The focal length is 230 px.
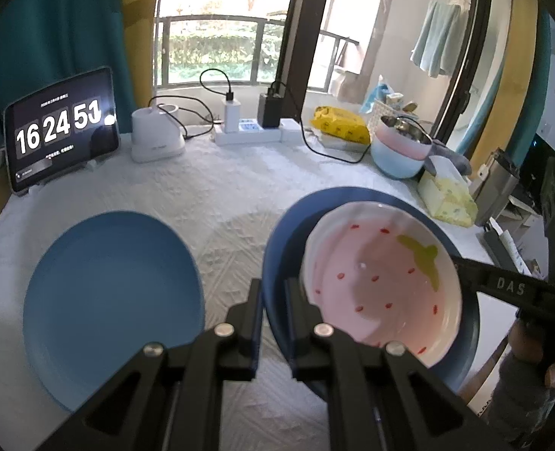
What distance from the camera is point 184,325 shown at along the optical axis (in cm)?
16.4

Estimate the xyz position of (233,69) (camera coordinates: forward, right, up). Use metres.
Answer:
(1.629, -0.366, 1.326)

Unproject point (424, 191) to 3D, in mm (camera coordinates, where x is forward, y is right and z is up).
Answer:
(387, 287, 66)

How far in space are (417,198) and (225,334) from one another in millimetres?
444

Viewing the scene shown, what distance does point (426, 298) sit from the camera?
0.141 m

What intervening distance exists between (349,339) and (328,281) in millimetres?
94

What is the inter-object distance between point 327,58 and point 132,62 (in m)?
2.171

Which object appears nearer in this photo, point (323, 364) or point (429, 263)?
point (323, 364)

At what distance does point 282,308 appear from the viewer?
0.110 m

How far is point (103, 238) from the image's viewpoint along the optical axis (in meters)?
0.196

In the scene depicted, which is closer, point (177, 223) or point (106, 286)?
point (106, 286)

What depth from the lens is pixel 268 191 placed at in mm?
335

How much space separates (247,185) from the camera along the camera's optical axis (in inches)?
13.31

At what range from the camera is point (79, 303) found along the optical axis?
6.23 inches

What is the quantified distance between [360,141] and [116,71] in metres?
0.526

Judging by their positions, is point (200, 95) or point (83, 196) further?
point (200, 95)

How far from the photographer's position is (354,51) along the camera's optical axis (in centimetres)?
169.2
